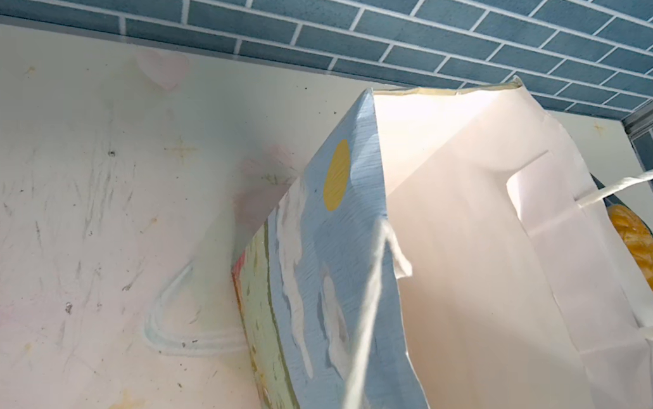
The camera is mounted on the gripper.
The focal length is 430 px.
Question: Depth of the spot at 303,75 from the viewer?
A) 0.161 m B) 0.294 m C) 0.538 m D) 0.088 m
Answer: C

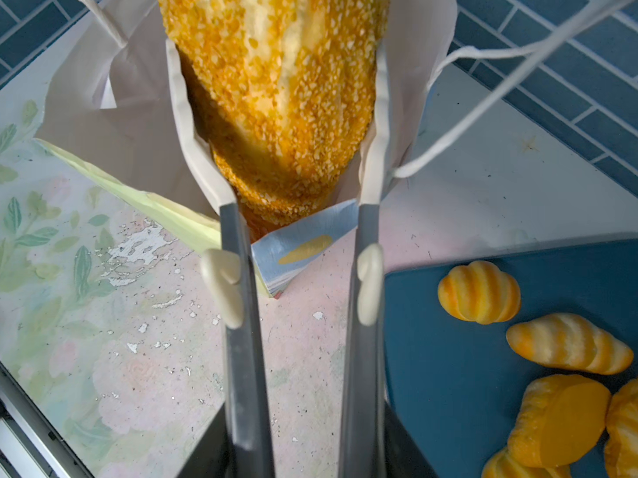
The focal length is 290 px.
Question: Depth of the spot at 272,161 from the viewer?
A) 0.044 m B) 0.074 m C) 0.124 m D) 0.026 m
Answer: C

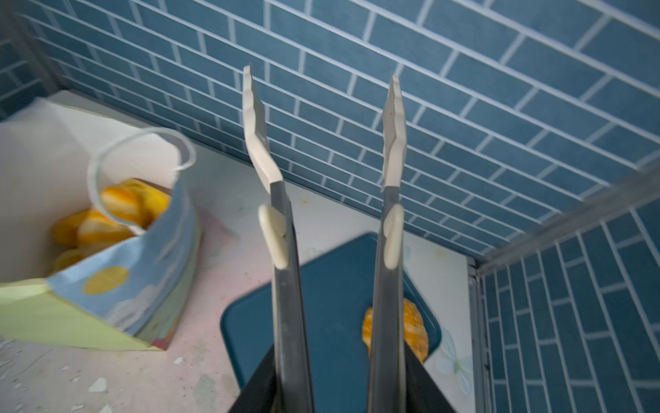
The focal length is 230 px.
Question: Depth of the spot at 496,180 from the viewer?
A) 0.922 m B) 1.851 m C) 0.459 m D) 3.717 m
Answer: C

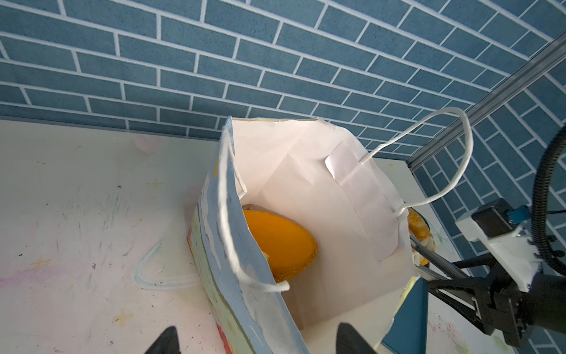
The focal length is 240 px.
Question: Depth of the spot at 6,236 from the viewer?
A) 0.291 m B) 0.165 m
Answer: A

